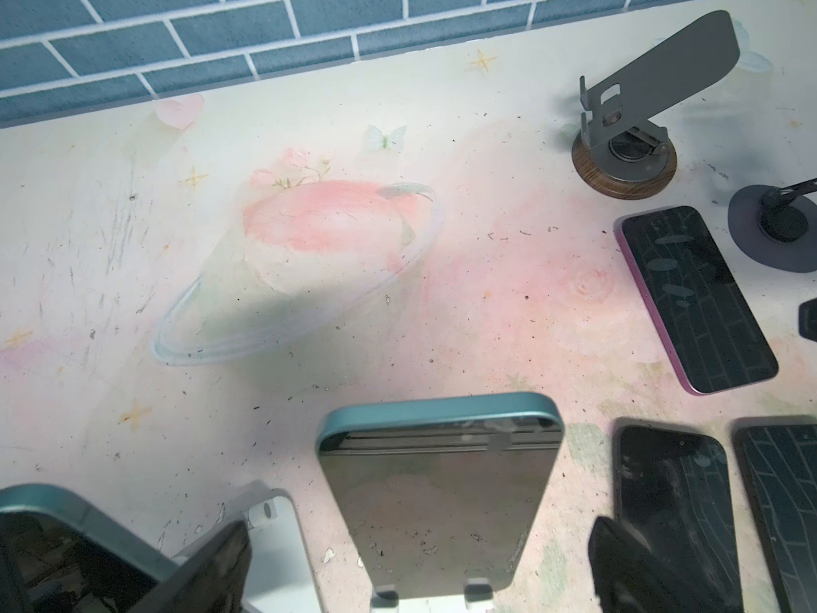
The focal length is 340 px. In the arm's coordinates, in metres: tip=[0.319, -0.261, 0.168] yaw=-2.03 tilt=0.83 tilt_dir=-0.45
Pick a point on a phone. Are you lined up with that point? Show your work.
Phone: pixel (438, 494)
Going straight down, the gripper lands at: (414, 521)
Gap right in the picture: about 0.008 m
Gap up in the picture: about 0.008 m
Picture right, in the arm's axes = (cos(yaw), sin(yaw)) = (cos(-2.03), sin(-2.03)) = (-0.443, -0.896)
Picture up, in the arm's axes = (-sin(yaw), cos(yaw)) = (0.896, -0.443)
Move = gap right * picture right + gap up * picture up = 0.008 * (-0.443, -0.896) + 0.008 * (0.896, -0.443) = (0.004, -0.011) m
Target = tip + move = (0.319, -0.261) + (0.004, -0.011) = (0.323, -0.272) m
Length of the move = sqrt(0.004^2 + (-0.011)^2) = 0.012 m
Lined up (within 0.02 m)? 0.012 < 0.02, so yes
